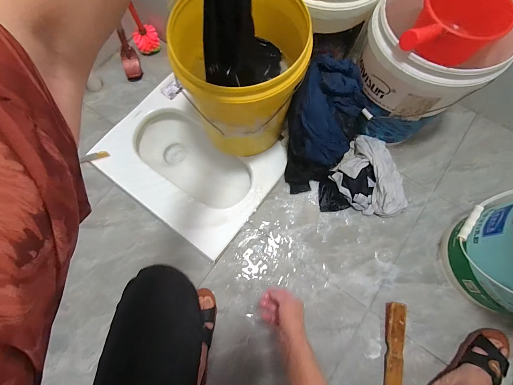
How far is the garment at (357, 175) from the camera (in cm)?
77.6
